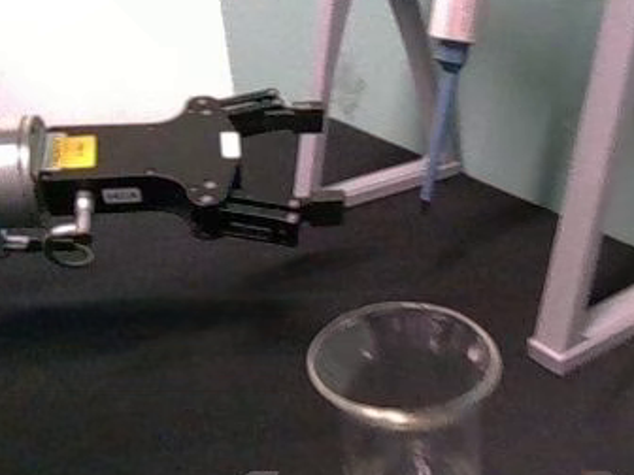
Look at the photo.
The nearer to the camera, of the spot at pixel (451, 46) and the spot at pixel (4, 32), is the spot at pixel (451, 46).
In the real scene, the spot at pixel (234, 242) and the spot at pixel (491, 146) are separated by 23.9 centimetres, point to point.
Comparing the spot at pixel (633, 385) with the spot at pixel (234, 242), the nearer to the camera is the spot at pixel (633, 385).
